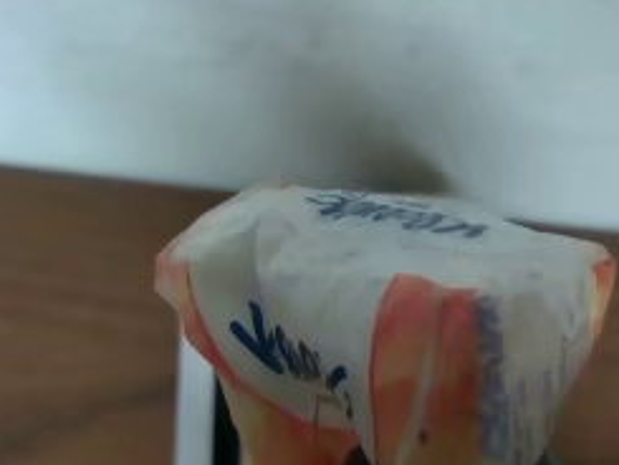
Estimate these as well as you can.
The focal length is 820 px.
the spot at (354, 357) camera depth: 8.3 cm.
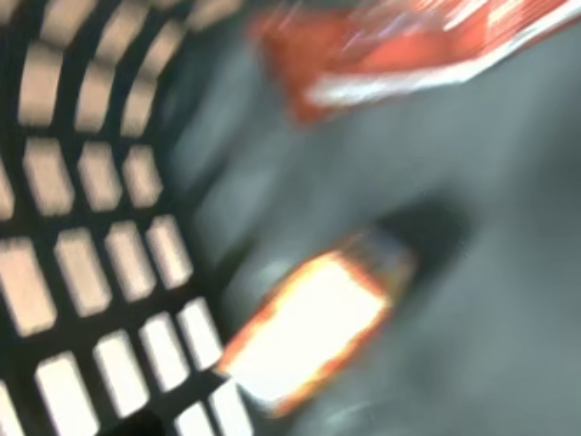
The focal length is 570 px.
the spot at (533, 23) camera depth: 20.4 cm.
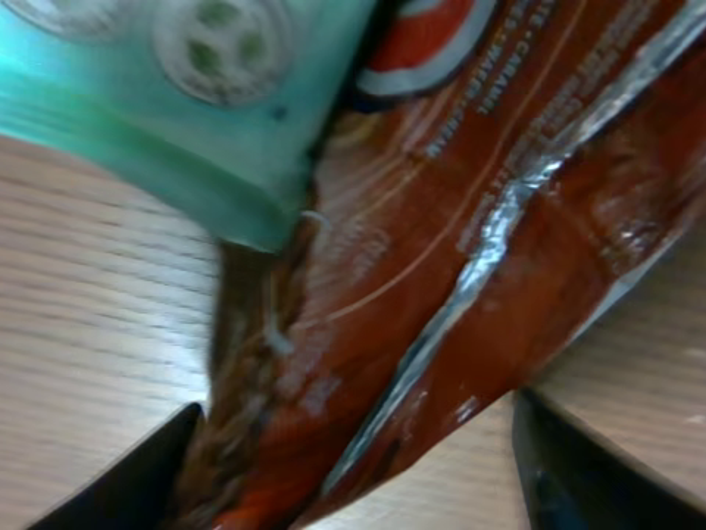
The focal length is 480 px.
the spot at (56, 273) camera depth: 9.0 cm.
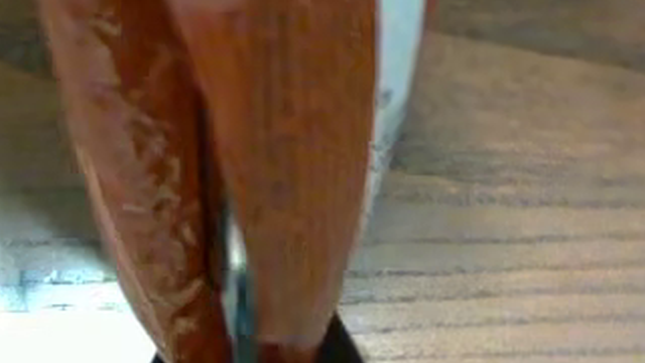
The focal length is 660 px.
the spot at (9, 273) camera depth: 9.0 cm.
